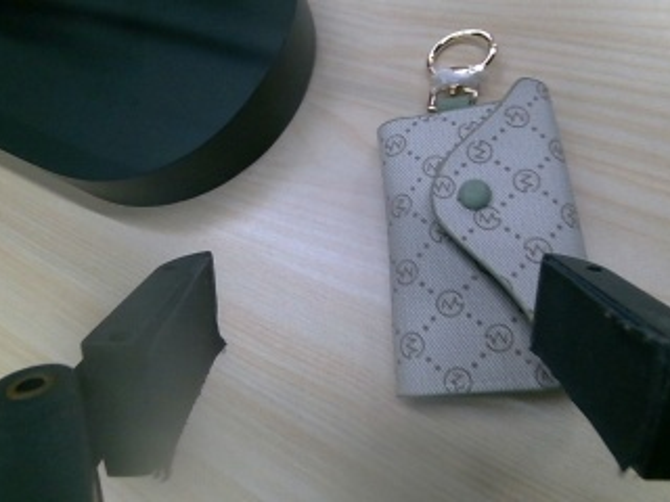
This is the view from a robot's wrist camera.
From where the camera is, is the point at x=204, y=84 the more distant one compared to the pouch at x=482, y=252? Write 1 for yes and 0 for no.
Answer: 1
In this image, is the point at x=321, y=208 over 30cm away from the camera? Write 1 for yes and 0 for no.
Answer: 0
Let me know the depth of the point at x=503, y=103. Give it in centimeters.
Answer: Around 15.4cm
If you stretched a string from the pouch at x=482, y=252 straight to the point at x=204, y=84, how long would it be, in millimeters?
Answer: Around 156mm
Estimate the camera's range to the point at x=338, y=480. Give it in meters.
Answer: Around 0.156m
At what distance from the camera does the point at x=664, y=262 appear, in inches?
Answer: Around 6.0in
